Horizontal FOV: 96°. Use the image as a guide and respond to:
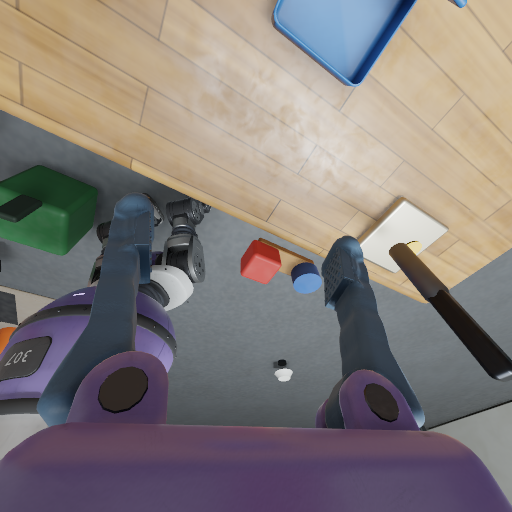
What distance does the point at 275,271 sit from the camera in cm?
49.5

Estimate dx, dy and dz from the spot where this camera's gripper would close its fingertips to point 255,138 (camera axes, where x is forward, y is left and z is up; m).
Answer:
(0.273, -0.004, 0.197)

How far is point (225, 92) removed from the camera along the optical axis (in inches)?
14.36

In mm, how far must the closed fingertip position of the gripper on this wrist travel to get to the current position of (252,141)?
336

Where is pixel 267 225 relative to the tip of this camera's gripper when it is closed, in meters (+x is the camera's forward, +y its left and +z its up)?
(0.386, -0.031, 0.057)

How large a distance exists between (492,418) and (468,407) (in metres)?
0.32

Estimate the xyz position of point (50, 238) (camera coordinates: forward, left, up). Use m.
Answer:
(1.129, 1.007, 0.086)

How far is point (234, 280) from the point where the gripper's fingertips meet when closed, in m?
1.69

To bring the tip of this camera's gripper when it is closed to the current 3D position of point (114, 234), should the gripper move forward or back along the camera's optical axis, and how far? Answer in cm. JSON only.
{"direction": "back", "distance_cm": 4.2}

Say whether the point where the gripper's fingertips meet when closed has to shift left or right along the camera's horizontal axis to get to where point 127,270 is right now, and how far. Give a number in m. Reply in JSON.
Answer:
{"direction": "left", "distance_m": 0.040}

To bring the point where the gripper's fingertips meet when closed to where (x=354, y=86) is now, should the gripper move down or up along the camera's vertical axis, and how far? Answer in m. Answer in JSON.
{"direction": "up", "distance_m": 0.235}

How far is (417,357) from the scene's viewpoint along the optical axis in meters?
2.73

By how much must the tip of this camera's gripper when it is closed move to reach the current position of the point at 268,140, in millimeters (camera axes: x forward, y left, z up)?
(276, -28, 195)

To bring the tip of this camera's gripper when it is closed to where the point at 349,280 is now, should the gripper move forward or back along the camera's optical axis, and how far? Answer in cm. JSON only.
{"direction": "back", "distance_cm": 2.8}

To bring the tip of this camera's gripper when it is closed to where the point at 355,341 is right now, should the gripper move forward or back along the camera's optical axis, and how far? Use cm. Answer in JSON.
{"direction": "back", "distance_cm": 5.0}

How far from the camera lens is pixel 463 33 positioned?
334mm

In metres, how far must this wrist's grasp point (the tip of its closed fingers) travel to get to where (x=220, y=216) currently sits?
1.36

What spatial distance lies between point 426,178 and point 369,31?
11.16 inches

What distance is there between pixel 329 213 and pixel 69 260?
1.84 meters

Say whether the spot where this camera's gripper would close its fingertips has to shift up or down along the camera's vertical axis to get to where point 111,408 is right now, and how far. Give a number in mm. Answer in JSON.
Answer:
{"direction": "down", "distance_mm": 42}
